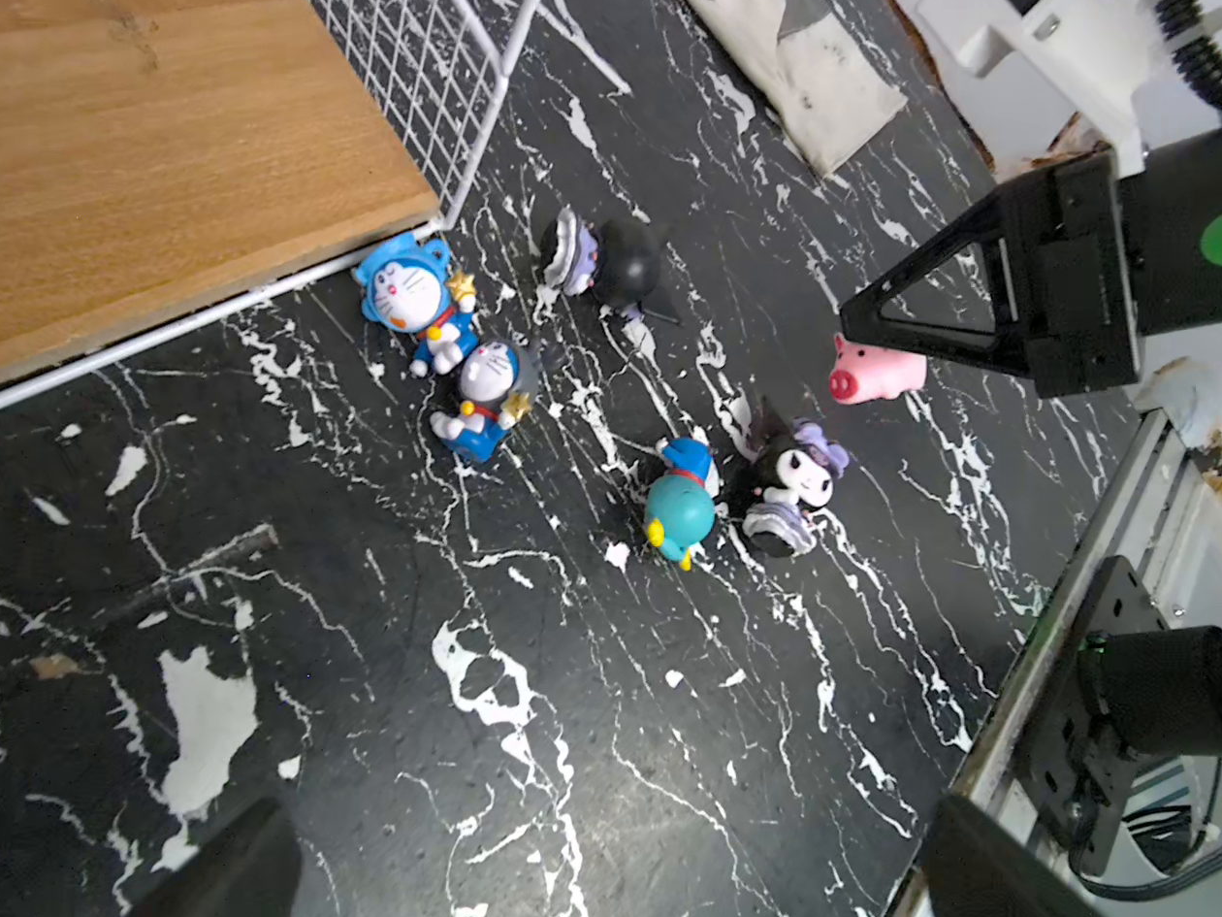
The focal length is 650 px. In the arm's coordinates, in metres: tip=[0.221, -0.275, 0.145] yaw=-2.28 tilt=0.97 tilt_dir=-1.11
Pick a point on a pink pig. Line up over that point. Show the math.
Pink pig: pixel (874, 375)
Where the gripper would land: (401, 788)
Error right in the image: about 0.167 m
Error up in the image: about 0.150 m
Image right, in the arm's axes = (cos(yaw), sin(yaw)) = (cos(-2.28), sin(-2.28)) = (-0.651, -0.759)
Image up, in the arm's axes = (-sin(yaw), cos(yaw)) = (0.759, -0.651)
Move = error right * image right + error up * image up = 0.167 * (-0.651, -0.759) + 0.150 * (0.759, -0.651) = (0.005, -0.224) m
New position = tip + move = (0.221, -0.275) + (0.005, -0.224) = (0.226, -0.499) m
Length of the move = sqrt(0.005^2 + (-0.224)^2) = 0.224 m
Lined up before the move (within 0.02 m)? 0.224 >= 0.02, so no
